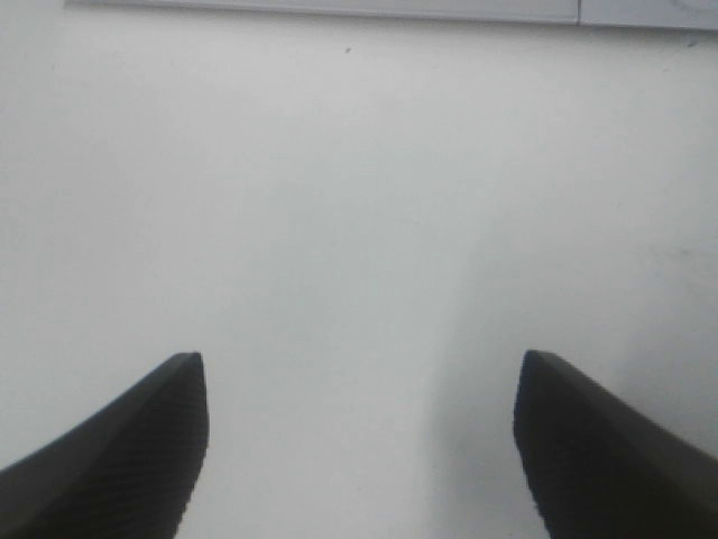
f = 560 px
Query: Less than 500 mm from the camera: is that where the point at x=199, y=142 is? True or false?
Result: true
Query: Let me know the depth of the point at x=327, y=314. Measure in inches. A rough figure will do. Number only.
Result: 10
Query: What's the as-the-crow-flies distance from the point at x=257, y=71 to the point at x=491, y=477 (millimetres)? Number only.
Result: 239
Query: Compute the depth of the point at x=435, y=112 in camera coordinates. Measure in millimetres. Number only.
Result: 270
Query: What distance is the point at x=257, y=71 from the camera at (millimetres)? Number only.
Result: 317
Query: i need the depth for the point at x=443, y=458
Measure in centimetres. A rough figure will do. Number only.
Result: 22
